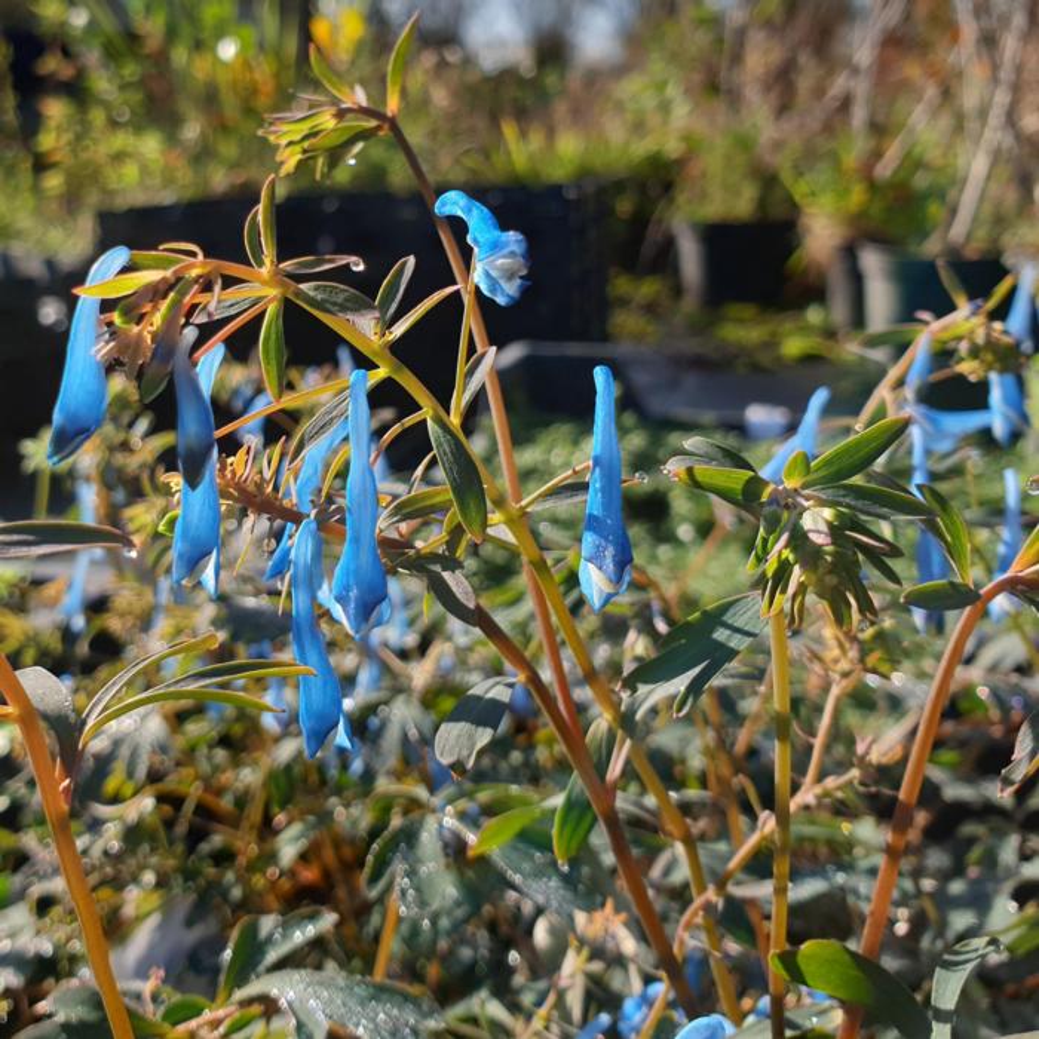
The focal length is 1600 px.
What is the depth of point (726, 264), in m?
1.331
